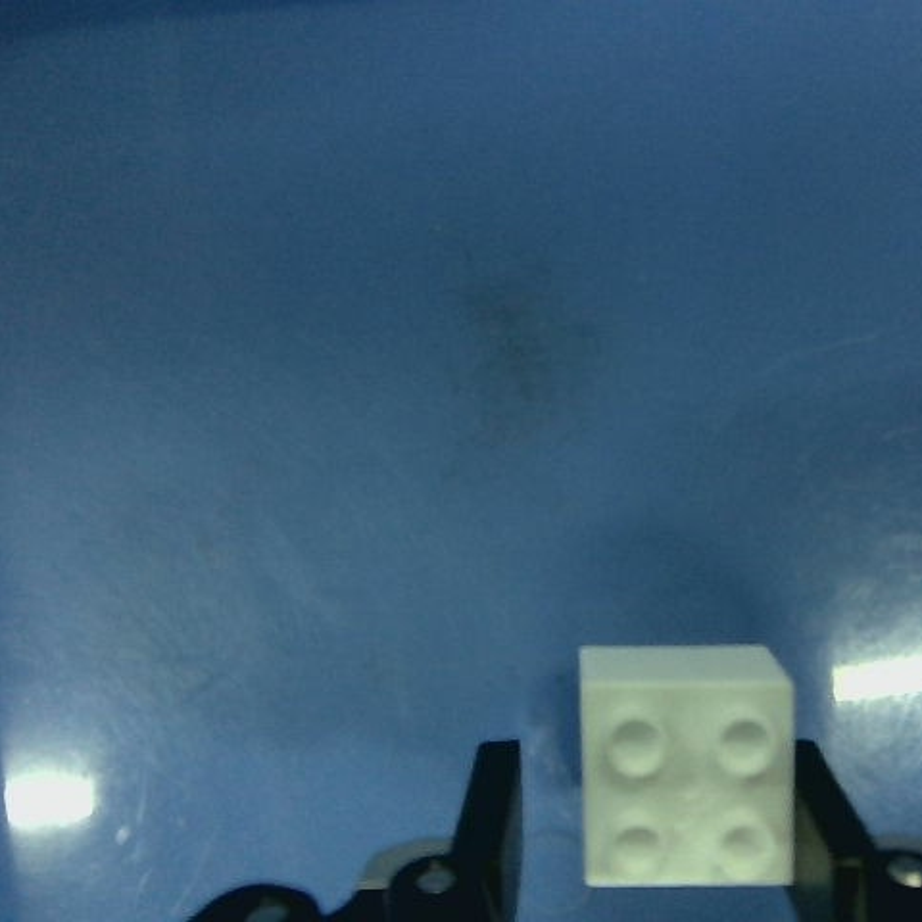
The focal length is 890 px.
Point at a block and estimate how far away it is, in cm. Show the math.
Location: (686, 725)
Endpoints: (686, 648), (688, 884)
Apparent span = sqrt((688 - 686)^2 + (884 - 648)^2) = 236 px
Actual span ≈ 3.6 cm
Depth = focal length * actual span / apparent span = 890 * 3.6 / 236 = 13.6 cm
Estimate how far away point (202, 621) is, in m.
0.162
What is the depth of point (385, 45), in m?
0.152
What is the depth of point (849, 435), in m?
0.160
